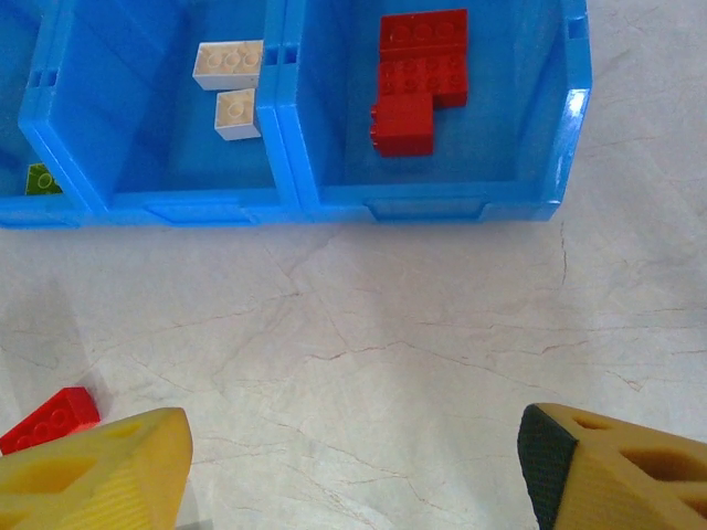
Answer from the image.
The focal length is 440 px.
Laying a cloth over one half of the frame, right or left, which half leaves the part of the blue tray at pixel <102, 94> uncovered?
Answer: right
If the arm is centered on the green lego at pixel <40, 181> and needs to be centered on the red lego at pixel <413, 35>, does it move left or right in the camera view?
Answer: right
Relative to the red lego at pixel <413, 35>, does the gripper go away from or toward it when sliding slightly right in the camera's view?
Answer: toward
